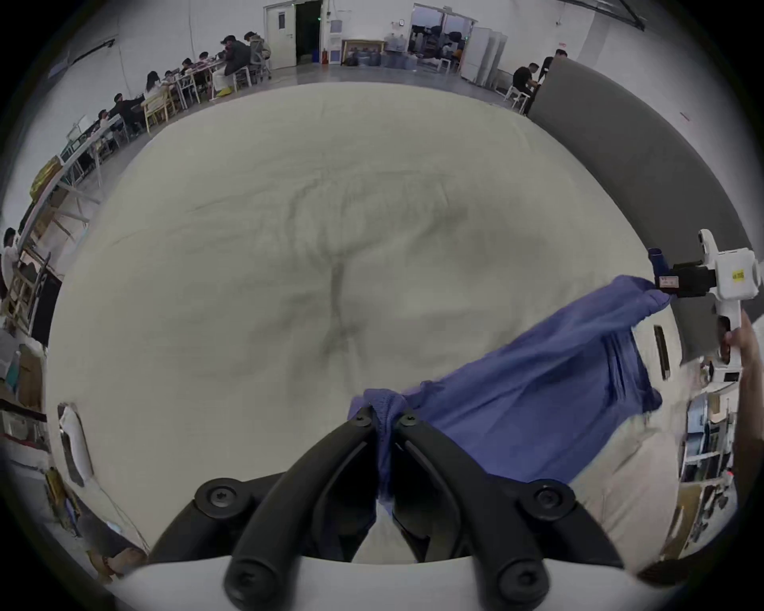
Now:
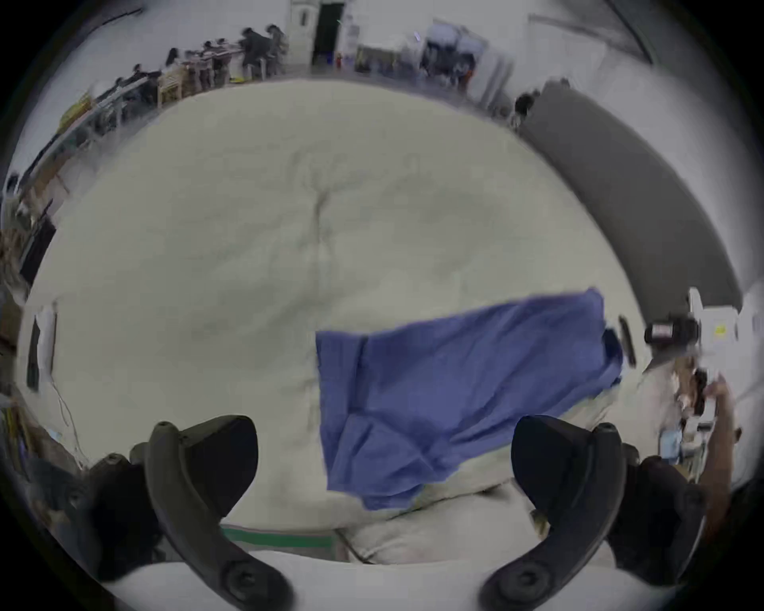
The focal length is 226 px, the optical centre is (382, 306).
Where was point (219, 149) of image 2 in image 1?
[199, 199]
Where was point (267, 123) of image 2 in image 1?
[249, 149]
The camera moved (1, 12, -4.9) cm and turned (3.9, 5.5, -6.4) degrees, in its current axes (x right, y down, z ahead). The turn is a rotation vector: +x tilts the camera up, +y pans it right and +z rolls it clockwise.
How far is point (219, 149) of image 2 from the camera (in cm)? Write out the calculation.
In image 1: (199, 199)
Lens distortion: too large to triangulate
Depth by eye ≈ 31.8 cm
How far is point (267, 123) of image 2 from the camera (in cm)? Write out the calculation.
In image 1: (249, 149)
Lens distortion: too large to triangulate
Depth by eye ≈ 39.8 cm
